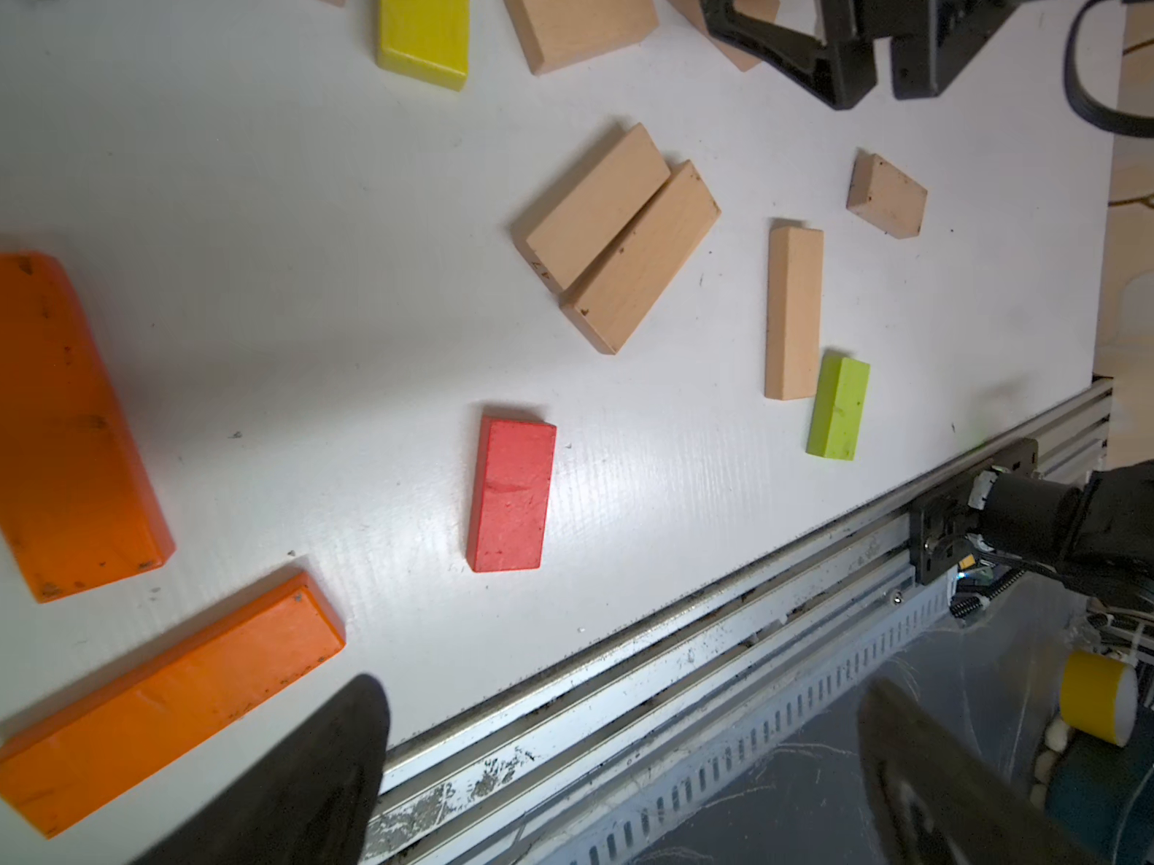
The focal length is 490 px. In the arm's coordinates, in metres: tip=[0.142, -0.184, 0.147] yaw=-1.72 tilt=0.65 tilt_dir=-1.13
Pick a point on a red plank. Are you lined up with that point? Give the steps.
Red plank: pixel (510, 493)
Spot straight below the gripper: (455, 519)
Gap right in the picture ≈ 0.020 m
Gap up in the picture ≈ 0.011 m
Picture right, in the arm's axes = (cos(yaw), sin(yaw)) = (cos(-1.72), sin(-1.72)) = (-0.149, -0.989)
Picture up, in the arm's axes = (-sin(yaw), cos(yaw)) = (0.989, -0.149)
Move = gap right × picture right + gap up × picture up = 0.020 × (-0.149, -0.989) + 0.011 × (0.989, -0.149) = (0.008, -0.021) m
New position = tip + move = (0.142, -0.184) + (0.008, -0.021) = (0.150, -0.205) m
Distance to move = √(0.008² + (-0.021)²) = 0.022 m
Lined up (within 0.02 m)? 0.022 ≥ 0.02, so no
